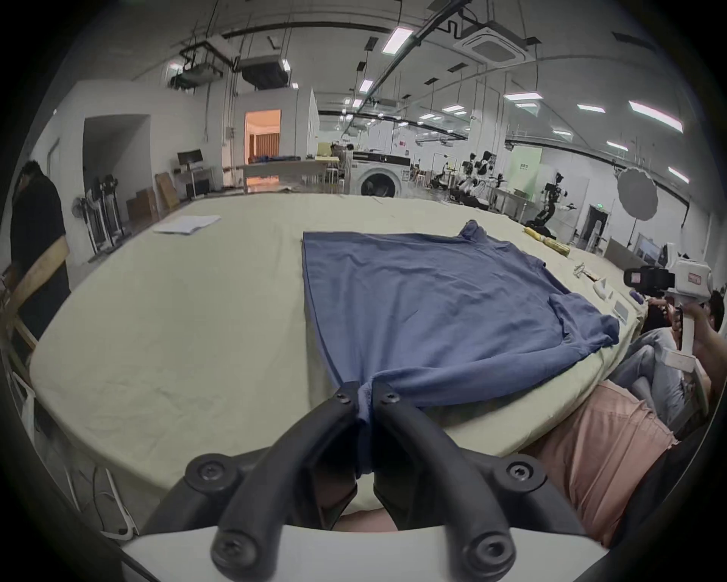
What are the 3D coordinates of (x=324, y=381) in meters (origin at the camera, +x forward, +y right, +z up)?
(0.198, -0.039, -0.089)

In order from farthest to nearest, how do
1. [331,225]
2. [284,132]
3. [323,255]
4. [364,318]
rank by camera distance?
1. [284,132]
2. [331,225]
3. [323,255]
4. [364,318]

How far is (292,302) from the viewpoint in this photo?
0.946ft

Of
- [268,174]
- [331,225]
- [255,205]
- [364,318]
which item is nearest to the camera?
[364,318]

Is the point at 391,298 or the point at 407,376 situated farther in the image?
the point at 391,298

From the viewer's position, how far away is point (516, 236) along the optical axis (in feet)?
2.64

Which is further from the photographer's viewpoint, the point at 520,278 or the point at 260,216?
the point at 260,216

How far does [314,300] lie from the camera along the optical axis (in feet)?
0.94

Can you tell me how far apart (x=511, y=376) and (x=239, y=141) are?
7512 mm

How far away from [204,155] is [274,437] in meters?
7.12

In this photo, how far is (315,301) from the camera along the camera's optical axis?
282 millimetres

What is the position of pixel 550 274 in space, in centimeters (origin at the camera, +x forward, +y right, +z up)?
(44.7, 51.8, 4.6)

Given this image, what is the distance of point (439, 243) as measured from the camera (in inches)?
20.28

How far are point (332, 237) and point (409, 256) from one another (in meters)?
0.17

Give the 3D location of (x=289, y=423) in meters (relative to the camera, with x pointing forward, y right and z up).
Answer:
(0.157, -0.065, -0.115)

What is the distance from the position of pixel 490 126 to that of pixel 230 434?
8429mm

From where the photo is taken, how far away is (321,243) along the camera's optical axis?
1.425ft

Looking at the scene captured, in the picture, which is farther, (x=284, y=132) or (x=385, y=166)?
(x=284, y=132)

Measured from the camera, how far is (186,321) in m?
0.22

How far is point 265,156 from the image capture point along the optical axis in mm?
1499

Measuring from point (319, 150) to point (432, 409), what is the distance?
769.0 cm

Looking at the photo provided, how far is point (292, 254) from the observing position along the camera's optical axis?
40.4 cm

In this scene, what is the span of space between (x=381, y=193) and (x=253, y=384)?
2173 mm
